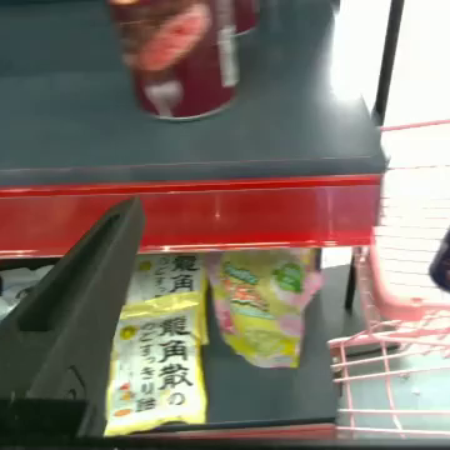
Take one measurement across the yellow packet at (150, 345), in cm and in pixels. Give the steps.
True size: about 16.8 cm
Opposite edges: (147, 301), (156, 427)
Size in pixels = sqrt((156 - 147)^2 + (427 - 301)^2) = 126 px
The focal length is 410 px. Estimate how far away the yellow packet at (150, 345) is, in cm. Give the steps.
Depth = focal length * true size / size in pixels = 410 * 16.8 / 126 = 54.7 cm
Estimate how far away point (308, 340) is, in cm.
55.5
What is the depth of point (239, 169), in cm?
20.3
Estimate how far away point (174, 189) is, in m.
0.204
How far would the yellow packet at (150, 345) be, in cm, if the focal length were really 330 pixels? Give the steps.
Depth = focal length * true size / size in pixels = 330 * 16.8 / 126 = 44.0 cm
